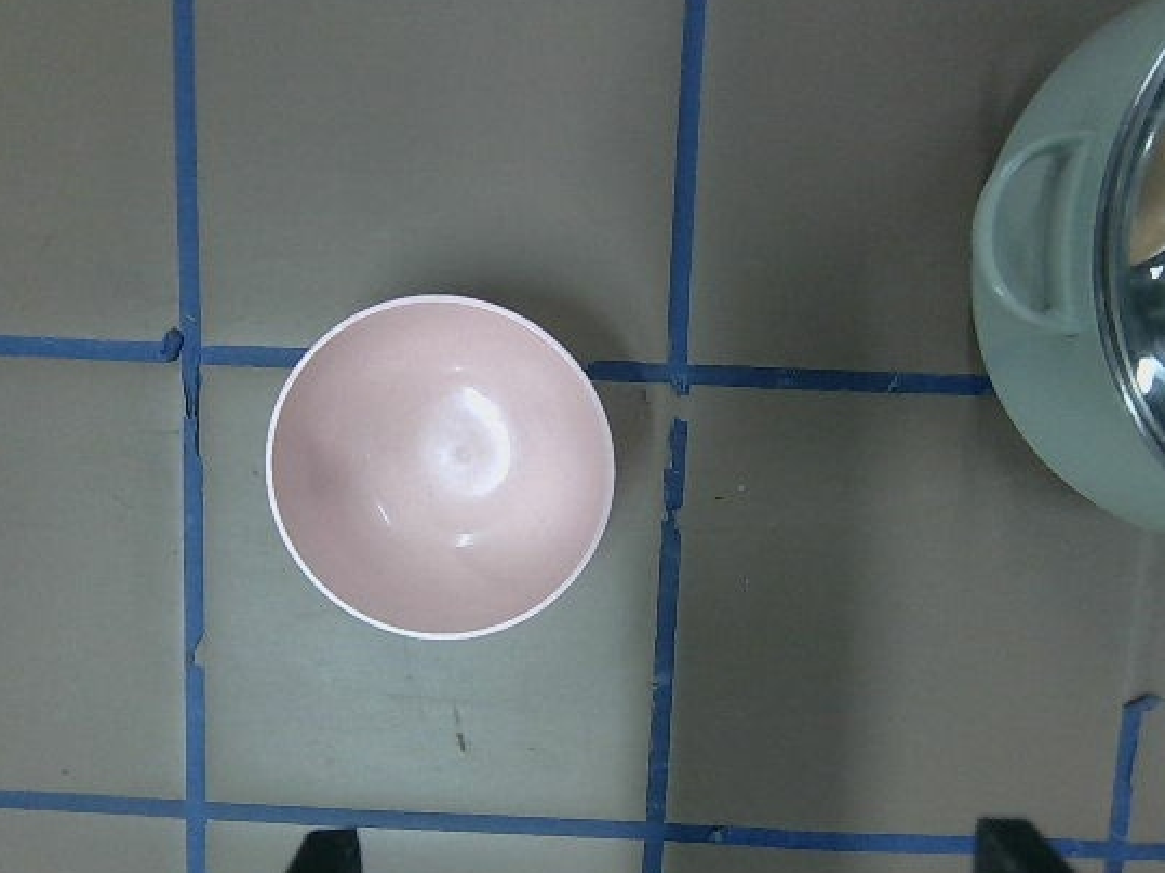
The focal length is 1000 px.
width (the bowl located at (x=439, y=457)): 0.15 m
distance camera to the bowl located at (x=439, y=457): 0.49 m
